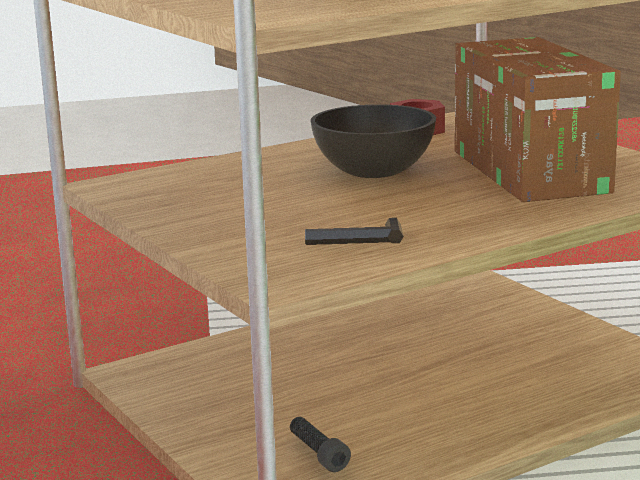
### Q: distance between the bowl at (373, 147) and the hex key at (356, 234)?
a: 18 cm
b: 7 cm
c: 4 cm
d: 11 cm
d

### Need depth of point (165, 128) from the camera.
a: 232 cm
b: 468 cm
b

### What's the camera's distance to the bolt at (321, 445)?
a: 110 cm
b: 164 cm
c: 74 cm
c

